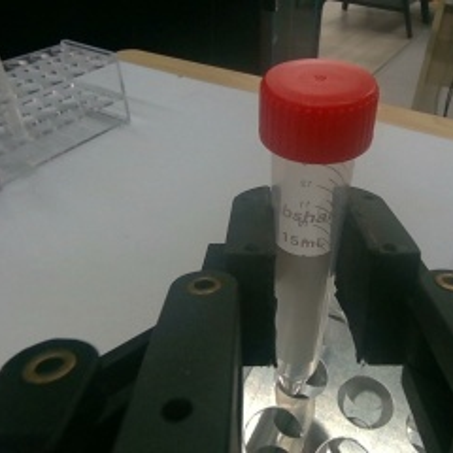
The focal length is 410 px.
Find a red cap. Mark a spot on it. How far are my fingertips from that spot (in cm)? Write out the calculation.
Where the fingertips would meet: at (307, 250), depth ≈ 11.2 cm
Red cap: at (340, 102), depth ≈ 6.2 cm
Ahead = object depth − fingertip depth = 6.2 − 11.2 = -5.0 cm
Right of the fingertips ≈ 0.1 cm
Down from the fingertips ≈ -2.5 cm
Distance = √(ahead² + right² + down²) = √((-5.0)² + 0.1² + (-2.5)²) = 5.6 cm
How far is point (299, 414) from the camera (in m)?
0.133
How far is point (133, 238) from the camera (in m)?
0.307
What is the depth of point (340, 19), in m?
3.525
